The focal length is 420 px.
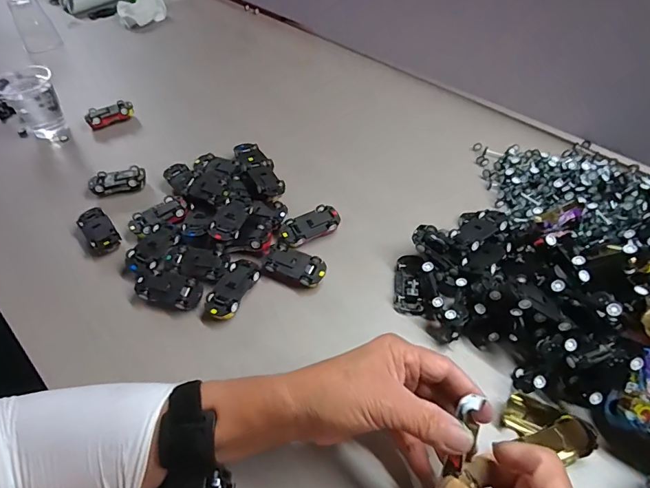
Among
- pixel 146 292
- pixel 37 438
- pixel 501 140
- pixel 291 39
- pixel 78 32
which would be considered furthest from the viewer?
pixel 78 32

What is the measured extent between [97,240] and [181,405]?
238mm

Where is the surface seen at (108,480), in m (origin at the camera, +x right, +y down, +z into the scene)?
(-0.141, 0.154, 0.268)

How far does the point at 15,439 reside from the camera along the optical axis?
0.270 m

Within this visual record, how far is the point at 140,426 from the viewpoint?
271mm

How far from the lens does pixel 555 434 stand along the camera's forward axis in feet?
1.039

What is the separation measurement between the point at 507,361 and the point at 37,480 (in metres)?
0.365

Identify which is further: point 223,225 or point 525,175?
point 525,175

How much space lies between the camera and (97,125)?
57.5cm

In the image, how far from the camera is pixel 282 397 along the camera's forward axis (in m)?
0.264

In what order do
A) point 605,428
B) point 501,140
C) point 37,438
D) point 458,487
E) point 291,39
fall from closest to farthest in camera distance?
1. point 458,487
2. point 37,438
3. point 605,428
4. point 501,140
5. point 291,39

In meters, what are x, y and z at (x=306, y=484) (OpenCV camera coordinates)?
(-0.014, 0.177, 0.306)

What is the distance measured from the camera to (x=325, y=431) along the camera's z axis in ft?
0.860

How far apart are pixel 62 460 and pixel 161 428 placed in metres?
0.069

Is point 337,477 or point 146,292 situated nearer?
point 337,477

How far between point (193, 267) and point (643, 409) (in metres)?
0.385

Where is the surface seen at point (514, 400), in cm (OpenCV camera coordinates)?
(15.0, 12.4, 33.5)

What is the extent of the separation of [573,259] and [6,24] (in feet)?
3.304

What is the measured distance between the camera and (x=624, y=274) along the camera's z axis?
36.4 cm

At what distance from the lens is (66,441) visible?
0.274 metres

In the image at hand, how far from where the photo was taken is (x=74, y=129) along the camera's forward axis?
576mm

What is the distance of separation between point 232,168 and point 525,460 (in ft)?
1.325

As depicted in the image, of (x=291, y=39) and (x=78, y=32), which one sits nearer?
(x=291, y=39)
